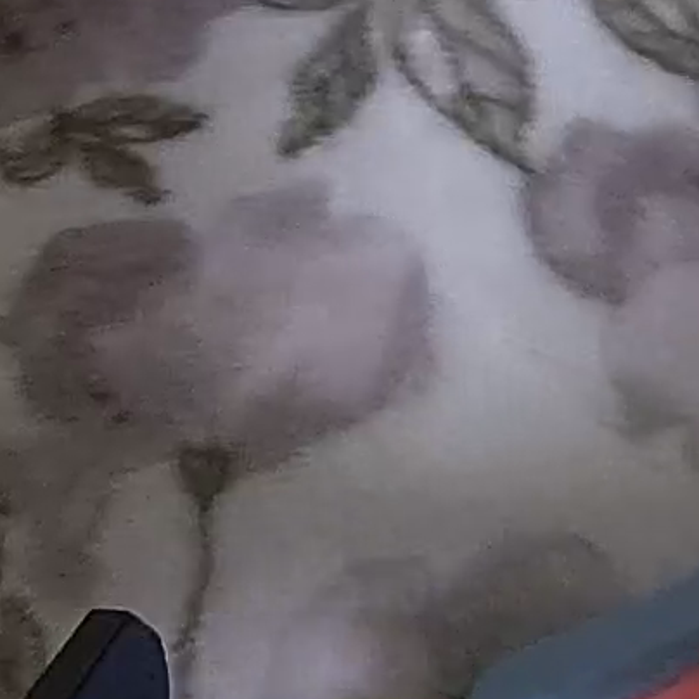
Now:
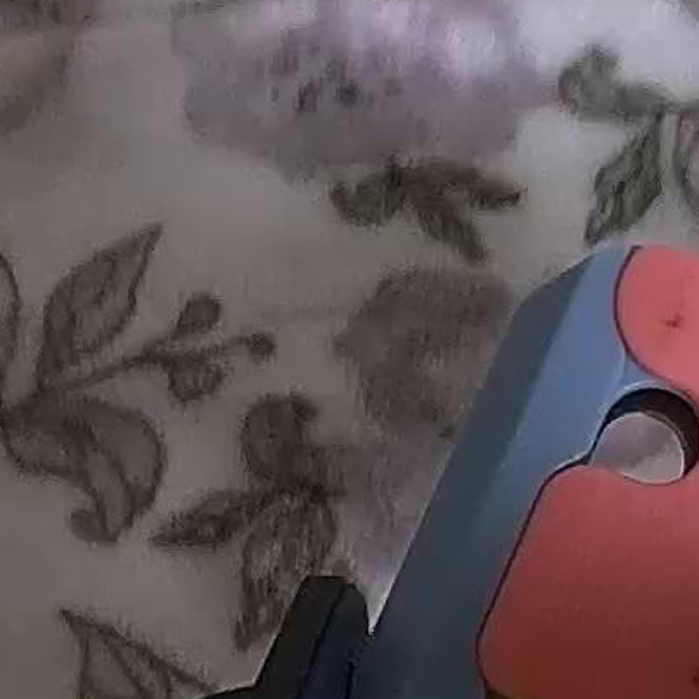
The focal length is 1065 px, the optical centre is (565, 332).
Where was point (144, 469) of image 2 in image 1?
out of view
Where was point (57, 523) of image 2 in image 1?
out of view
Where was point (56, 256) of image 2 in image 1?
out of view
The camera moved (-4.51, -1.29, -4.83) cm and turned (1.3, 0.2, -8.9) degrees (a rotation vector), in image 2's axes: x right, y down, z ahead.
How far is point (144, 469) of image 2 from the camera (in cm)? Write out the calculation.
Same point in image 1: out of view, so can't triangulate
Depth: about 18.1 cm
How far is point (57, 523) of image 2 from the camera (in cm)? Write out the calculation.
Same point in image 1: out of view, so can't triangulate
Depth: about 17.4 cm
